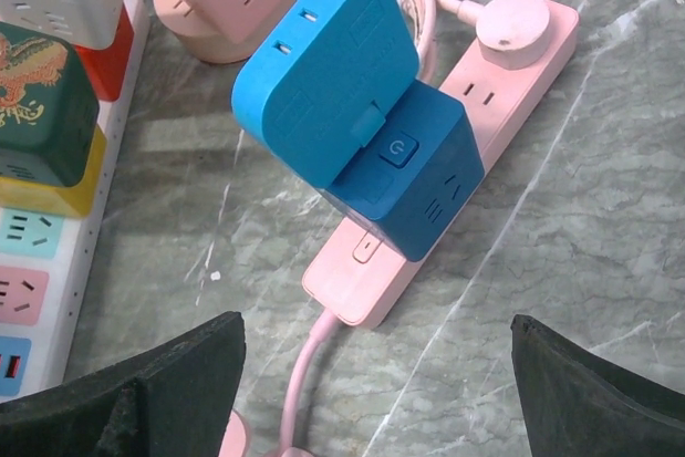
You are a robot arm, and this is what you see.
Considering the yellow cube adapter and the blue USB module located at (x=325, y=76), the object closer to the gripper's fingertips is the blue USB module.
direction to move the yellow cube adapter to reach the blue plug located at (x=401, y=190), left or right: right
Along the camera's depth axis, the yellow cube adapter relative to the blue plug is farther.
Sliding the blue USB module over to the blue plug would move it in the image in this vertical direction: down.
